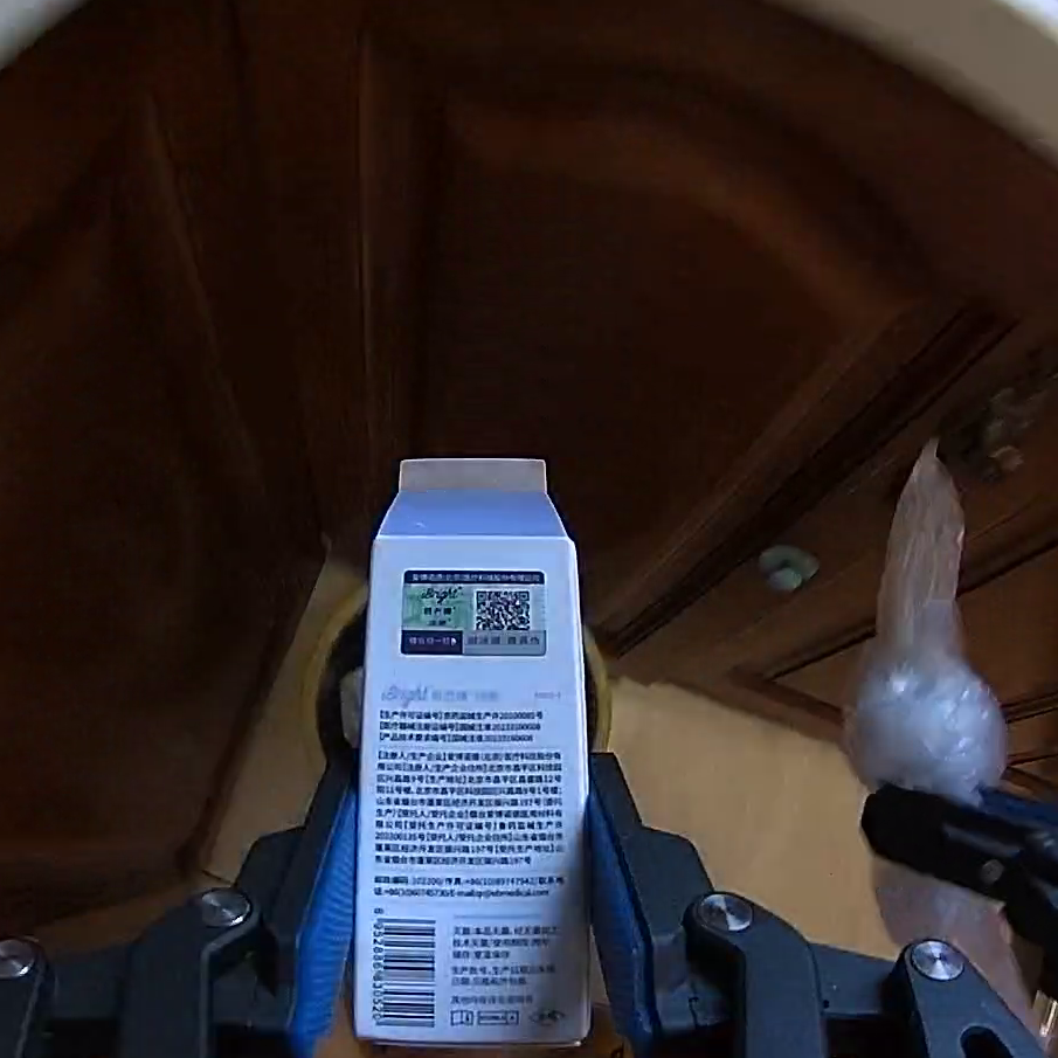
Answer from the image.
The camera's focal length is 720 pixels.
The physical width of the white-and-blue printed carton comes out to 1.4 inches.
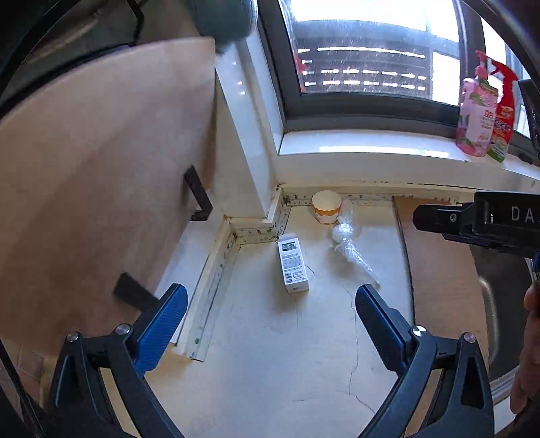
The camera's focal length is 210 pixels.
The physical width of the small white box comes out to 1.4 inches.
